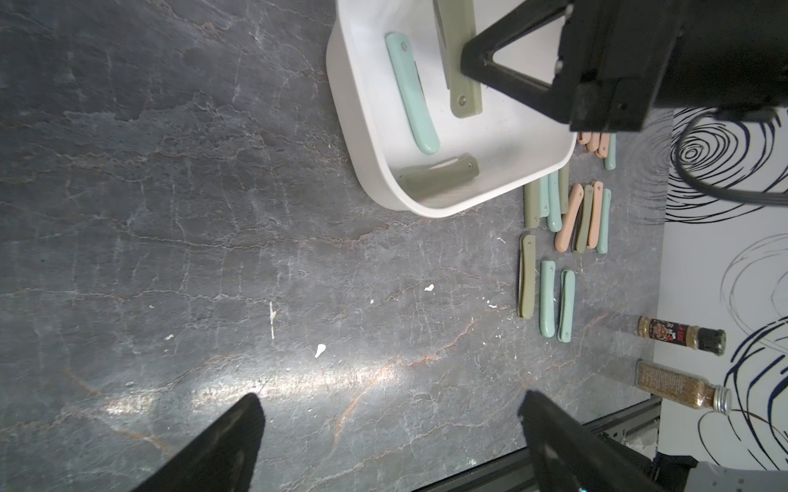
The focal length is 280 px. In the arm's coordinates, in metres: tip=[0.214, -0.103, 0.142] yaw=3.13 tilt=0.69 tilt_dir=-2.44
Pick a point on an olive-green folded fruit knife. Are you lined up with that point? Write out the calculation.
Olive-green folded fruit knife: pixel (466, 90)
Spot straight below the gripper: (297, 314)
Error right in the picture ≈ 0.098 m
Error up in the picture ≈ 0.149 m
Picture right, in the arm's axes = (cos(yaw), sin(yaw)) = (cos(3.13), sin(3.13)) = (-1.000, 0.012)
Picture up, in the arm's axes = (-sin(yaw), cos(yaw)) = (-0.012, -1.000)
Move = error right × picture right + error up × picture up = 0.098 × (-1.000, 0.012) + 0.149 × (-0.012, -1.000) = (-0.100, -0.148) m
New position = tip + move = (0.214, -0.103) + (-0.100, -0.148) = (0.114, -0.251) m
Distance to move = √((-0.100)² + (-0.148)²) = 0.179 m
Lined up (within 0.02 m)? 0.179 ≥ 0.02, so no
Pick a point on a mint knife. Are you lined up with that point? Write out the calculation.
Mint knife: pixel (411, 94)
Spot straight below the gripper: (297, 314)
Error right in the picture ≈ 0.102 m
Error up in the picture ≈ 0.176 m
Picture right, in the arm's axes = (cos(yaw), sin(yaw)) = (cos(3.13), sin(3.13)) = (-1.000, 0.012)
Picture up, in the arm's axes = (-sin(yaw), cos(yaw)) = (-0.012, -1.000)
Move = error right × picture right + error up × picture up = 0.102 × (-1.000, 0.012) + 0.176 × (-0.012, -1.000) = (-0.104, -0.175) m
New position = tip + move = (0.214, -0.103) + (-0.104, -0.175) = (0.110, -0.278) m
Distance to move = √((-0.104)² + (-0.175)²) = 0.204 m
Lined up (within 0.02 m)? 0.204 ≥ 0.02, so no
